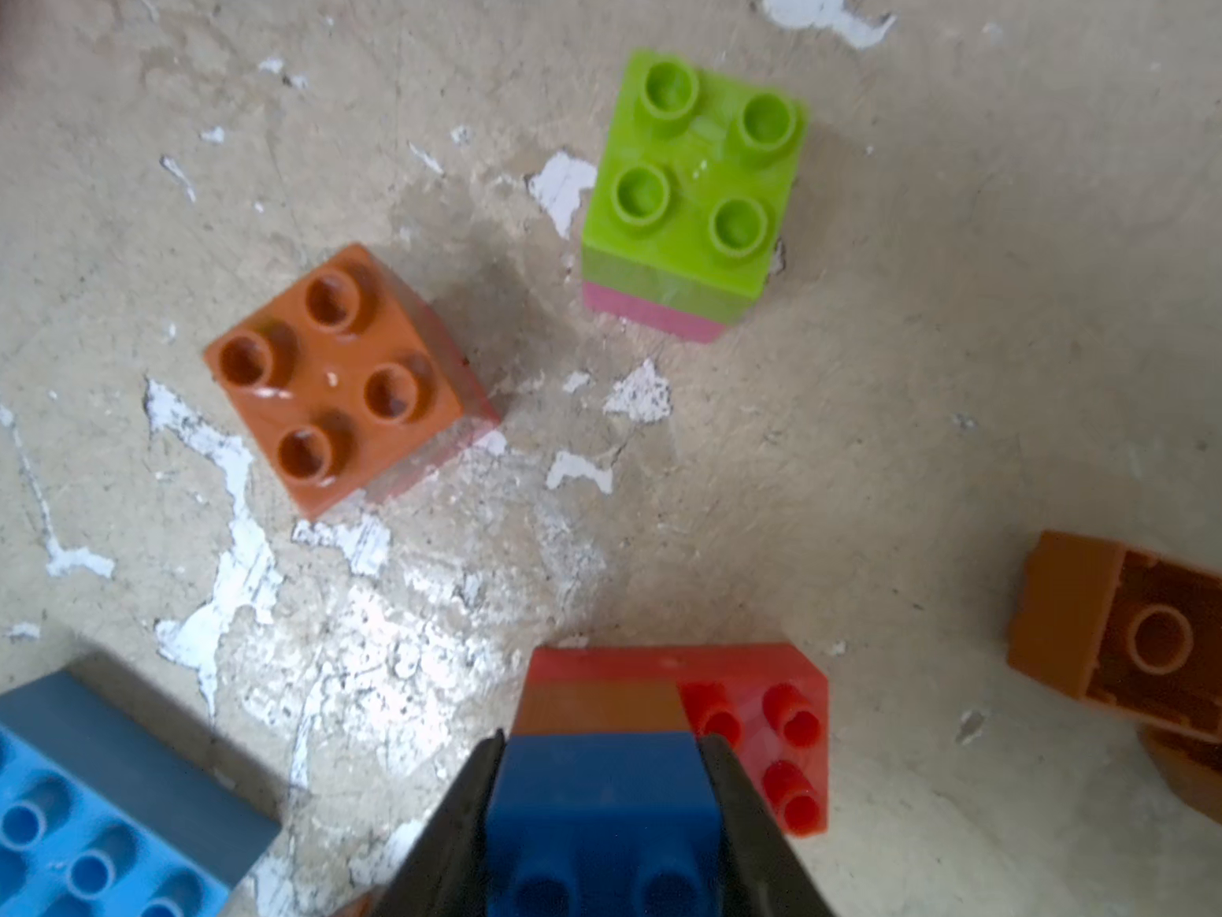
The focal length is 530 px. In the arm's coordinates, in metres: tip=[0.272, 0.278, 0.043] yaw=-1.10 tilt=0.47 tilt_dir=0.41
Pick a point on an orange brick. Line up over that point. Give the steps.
Orange brick: at (345, 374)
Going straight down, the gripper lands at: (596, 691)
Error right in the image ≈ -0.042 m
Error up in the image ≈ 0.064 m
Image right, in the arm's axes = (cos(yaw), sin(yaw)) = (cos(-1.10), sin(-1.10)) = (0.454, -0.891)
Image up, in the arm's axes = (-sin(yaw), cos(yaw)) = (0.891, 0.454)
Move = error right × image right + error up × image up = -0.042 × (0.454, -0.891) + 0.064 × (0.891, 0.454) = (0.038, 0.066) m
Goal = tip + move = (0.272, 0.278) + (0.038, 0.066) = (0.310, 0.344) m
Distance to move = √(0.038² + 0.066²) = 0.076 m
Lined up before the move (within 0.02 m)? 0.076 ≥ 0.02, so no
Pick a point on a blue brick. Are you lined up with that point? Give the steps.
Blue brick: at (77, 837)
Going straight down, the gripper lands at: (596, 691)
Error right in the image ≈ -0.107 m
Error up in the image ≈ -0.020 m
Image right, in the arm's axes = (cos(yaw), sin(yaw)) = (cos(-1.10), sin(-1.10)) = (0.454, -0.891)
Image up, in the arm's axes = (-sin(yaw), cos(yaw)) = (0.891, 0.454)
Move = error right × image right + error up × image up = -0.107 × (0.454, -0.891) + (-0.020) × (0.891, 0.454) = (-0.066, 0.086) m
Goal = tip + move = (0.272, 0.278) + (-0.066, 0.086) = (0.206, 0.364) m
Distance to move = √((-0.066)² + 0.086²) = 0.108 m
Lined up (within 0.02 m)? 0.108 ≥ 0.02, so no
